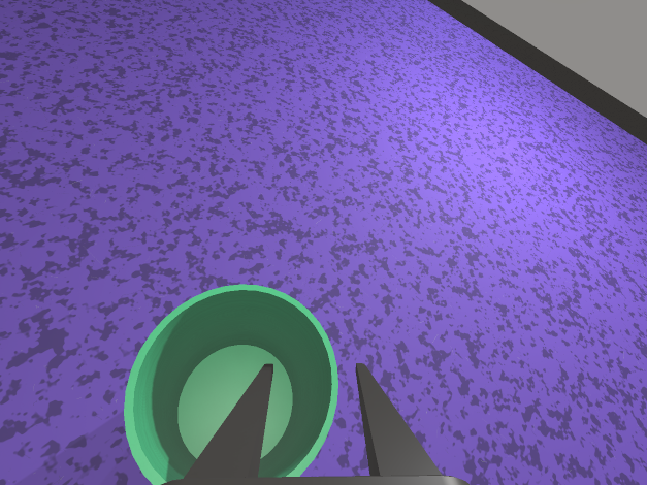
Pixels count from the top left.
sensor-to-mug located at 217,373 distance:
22 centimetres
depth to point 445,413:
25 centimetres
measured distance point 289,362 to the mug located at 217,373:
6 centimetres
